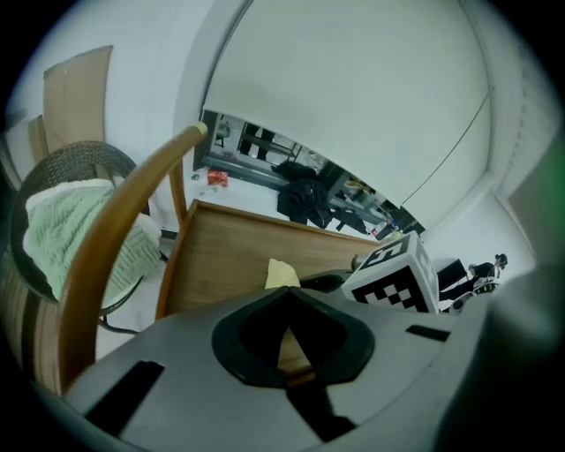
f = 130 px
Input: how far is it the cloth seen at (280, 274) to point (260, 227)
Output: Measured in 3D, the distance from the cloth seen at (280, 274) to point (260, 227) is 10.5 centimeters.
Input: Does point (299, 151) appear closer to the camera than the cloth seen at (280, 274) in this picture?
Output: no
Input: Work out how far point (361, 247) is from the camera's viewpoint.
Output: The distance from the camera to point (361, 247) comes out to 40.4 centimeters.
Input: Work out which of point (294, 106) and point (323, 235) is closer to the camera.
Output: When point (294, 106) and point (323, 235) are compared by distance to the camera, the closer is point (323, 235).
